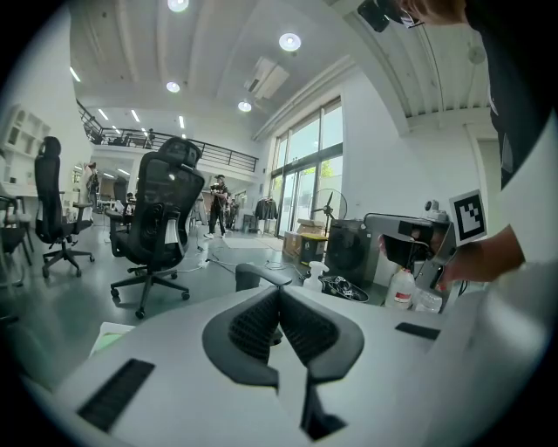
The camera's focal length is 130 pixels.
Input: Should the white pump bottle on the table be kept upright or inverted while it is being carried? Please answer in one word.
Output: Upright
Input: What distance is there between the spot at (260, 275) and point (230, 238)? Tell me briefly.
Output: I'd say 13.0 feet.
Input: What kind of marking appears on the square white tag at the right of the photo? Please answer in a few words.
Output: A black-and-white fiducial-style pattern
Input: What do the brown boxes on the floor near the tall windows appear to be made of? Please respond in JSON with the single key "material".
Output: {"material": "cardboard"}
